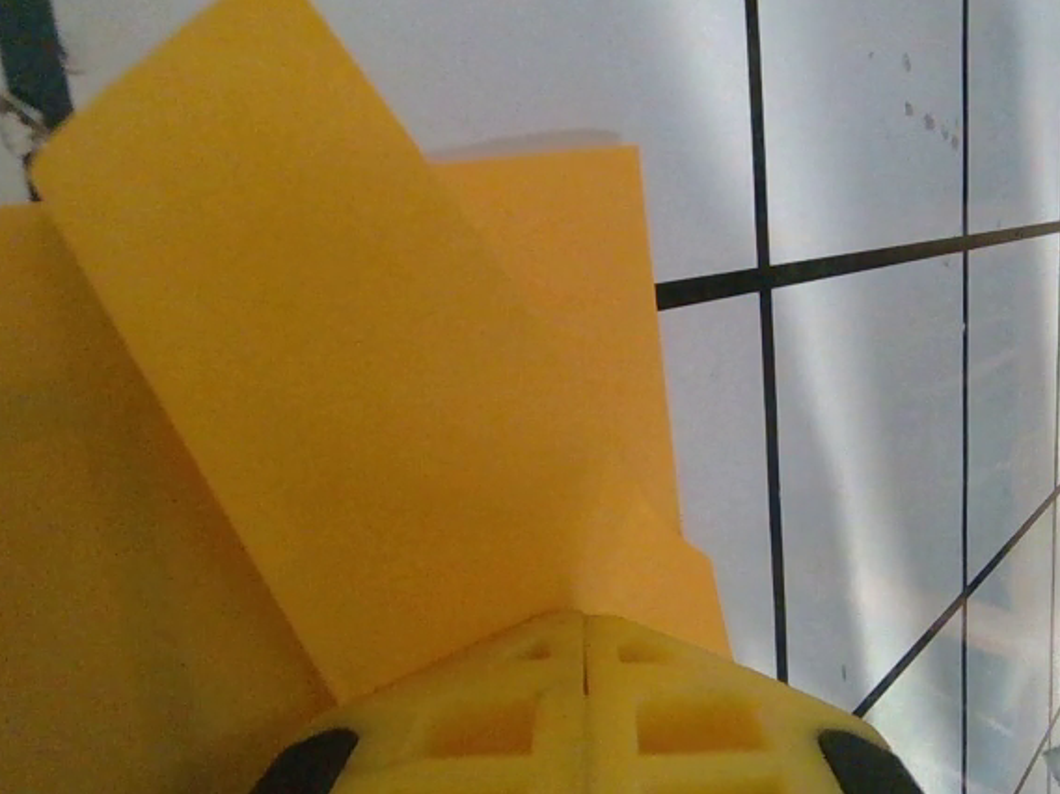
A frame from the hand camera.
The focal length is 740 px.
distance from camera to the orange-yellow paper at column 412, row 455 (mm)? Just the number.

77

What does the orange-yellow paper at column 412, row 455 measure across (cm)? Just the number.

3.8

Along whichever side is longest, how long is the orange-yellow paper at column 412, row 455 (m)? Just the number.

0.069

